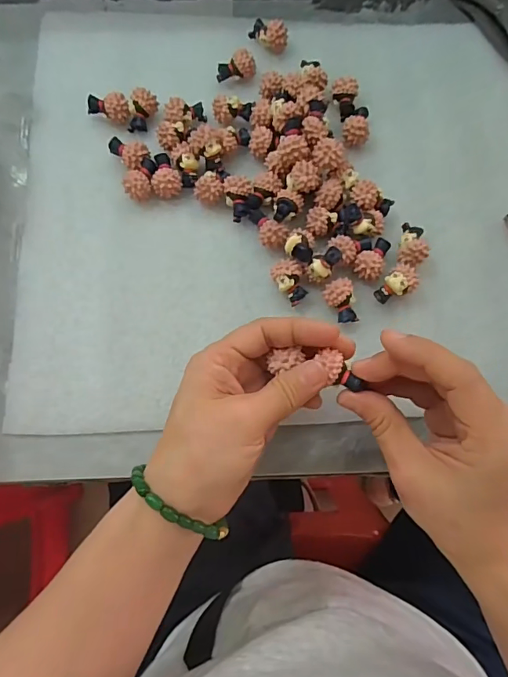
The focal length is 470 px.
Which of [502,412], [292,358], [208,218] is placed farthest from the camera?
[208,218]

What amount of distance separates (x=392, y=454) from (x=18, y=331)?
0.25 meters

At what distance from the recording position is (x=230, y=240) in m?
0.34

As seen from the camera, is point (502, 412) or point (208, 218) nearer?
point (502, 412)

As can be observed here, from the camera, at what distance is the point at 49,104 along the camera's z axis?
0.37m

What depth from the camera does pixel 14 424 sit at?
0.30 metres

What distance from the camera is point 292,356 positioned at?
0.25 meters

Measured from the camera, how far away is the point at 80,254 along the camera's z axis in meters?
0.33

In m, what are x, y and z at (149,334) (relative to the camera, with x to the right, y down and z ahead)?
(-0.071, -0.003, 0.319)

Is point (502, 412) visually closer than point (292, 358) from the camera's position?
Yes

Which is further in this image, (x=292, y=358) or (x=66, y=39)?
(x=66, y=39)

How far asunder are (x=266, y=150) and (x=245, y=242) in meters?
0.07

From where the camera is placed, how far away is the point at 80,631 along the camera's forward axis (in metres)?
0.22

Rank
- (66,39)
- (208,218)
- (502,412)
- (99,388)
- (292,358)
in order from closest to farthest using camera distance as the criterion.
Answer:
(502,412), (292,358), (99,388), (208,218), (66,39)

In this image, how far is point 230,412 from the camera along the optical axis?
0.735 ft

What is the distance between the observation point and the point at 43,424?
0.992 feet

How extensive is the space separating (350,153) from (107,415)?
0.26 meters

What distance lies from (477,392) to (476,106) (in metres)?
0.26

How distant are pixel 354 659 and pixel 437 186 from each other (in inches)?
12.47

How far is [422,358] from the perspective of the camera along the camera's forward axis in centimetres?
21.3

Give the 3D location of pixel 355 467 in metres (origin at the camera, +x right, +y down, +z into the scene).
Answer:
(0.065, 0.083, 0.302)

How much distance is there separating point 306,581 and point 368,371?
224mm

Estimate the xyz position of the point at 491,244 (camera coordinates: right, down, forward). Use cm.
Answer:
(16.8, -6.6, 33.1)
